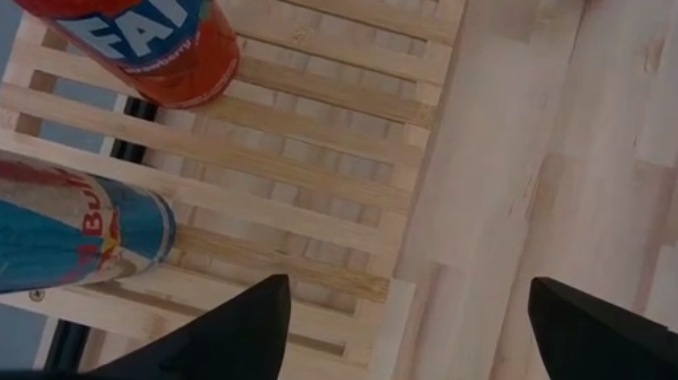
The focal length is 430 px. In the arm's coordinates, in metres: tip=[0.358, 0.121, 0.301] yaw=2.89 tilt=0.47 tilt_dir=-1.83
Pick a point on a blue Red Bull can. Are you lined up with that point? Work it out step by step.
Blue Red Bull can: at (61, 228)
Where the gripper would land: (392, 284)
Offset right in the picture ≈ -0.125 m
Offset up in the picture ≈ 0.024 m
Picture right, in the arm's axes = (cos(yaw), sin(yaw)) = (cos(2.89), sin(2.89)) = (-0.969, 0.249)
Picture up, in the arm's axes = (-sin(yaw), cos(yaw)) = (-0.249, -0.969)
Move = offset right * picture right + offset up * picture up = -0.125 * (-0.969, 0.249) + 0.024 * (-0.249, -0.969) = (0.115, -0.054) m
Goal = tip + move = (0.358, 0.121) + (0.115, -0.054) = (0.473, 0.067) m
Distance to move = sqrt(0.115^2 + (-0.054)^2) = 0.127 m
Lined up (within 0.02 m)? 0.127 >= 0.02, so no
